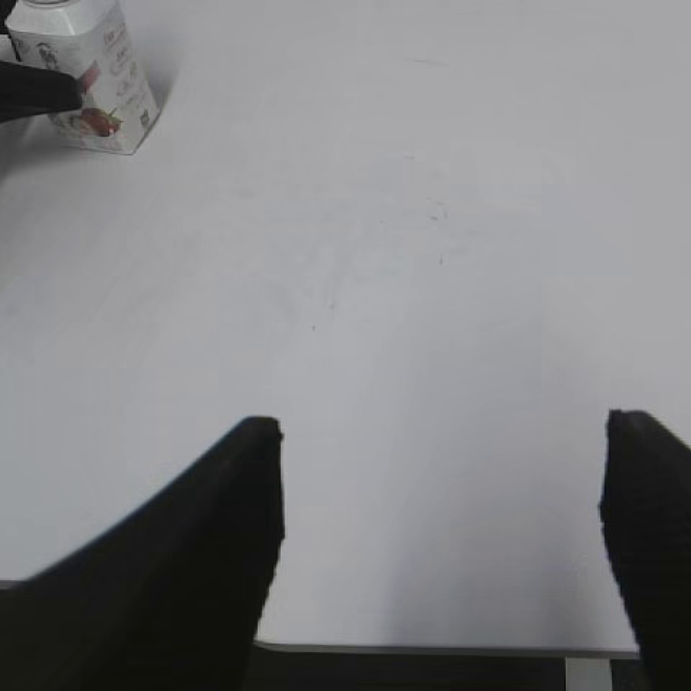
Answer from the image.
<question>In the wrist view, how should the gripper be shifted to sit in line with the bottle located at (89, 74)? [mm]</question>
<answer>The offset is 211 millimeters left and 29 millimeters up.</answer>
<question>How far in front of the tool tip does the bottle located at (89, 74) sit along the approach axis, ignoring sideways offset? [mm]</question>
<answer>367 millimeters from the fingertips.</answer>
